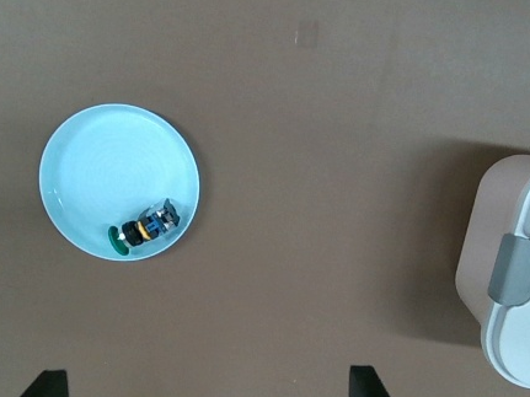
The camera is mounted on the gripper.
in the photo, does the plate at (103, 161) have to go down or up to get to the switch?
down
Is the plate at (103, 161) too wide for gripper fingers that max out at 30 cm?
nope
